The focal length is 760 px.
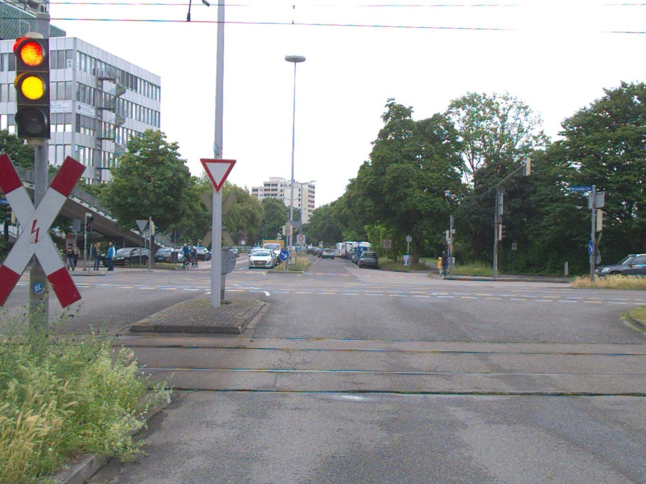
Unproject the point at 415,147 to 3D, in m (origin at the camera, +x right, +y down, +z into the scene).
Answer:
(8.05, -7.85, 66.14)

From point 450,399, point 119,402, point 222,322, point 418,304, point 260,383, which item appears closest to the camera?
point 119,402

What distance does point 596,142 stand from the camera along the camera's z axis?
2133 inches

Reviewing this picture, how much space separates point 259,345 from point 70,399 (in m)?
6.07

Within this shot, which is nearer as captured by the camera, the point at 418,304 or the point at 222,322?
the point at 222,322

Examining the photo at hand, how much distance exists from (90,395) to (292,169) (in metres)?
47.5

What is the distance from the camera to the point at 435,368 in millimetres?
10007

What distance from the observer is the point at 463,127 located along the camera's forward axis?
68637 mm

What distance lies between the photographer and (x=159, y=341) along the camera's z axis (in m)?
12.2

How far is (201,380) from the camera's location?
8.71m

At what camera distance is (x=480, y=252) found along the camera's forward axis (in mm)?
70871

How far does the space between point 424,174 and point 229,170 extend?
161 ft

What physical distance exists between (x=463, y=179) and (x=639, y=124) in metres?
24.4

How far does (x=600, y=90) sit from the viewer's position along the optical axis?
5722 cm

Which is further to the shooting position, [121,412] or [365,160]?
[365,160]

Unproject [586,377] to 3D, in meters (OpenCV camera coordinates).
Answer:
(3.33, 1.63, 9.54)

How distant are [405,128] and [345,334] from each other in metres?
54.9

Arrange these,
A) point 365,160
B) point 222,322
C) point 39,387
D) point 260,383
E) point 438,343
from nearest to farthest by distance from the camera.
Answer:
point 39,387, point 260,383, point 438,343, point 222,322, point 365,160

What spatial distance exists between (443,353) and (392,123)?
57.0 metres

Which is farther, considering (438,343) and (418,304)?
(418,304)

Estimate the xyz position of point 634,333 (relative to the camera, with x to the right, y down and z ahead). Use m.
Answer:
(5.93, 1.67, 14.44)

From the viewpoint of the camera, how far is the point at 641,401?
791cm

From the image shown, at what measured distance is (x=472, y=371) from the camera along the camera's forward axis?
987cm
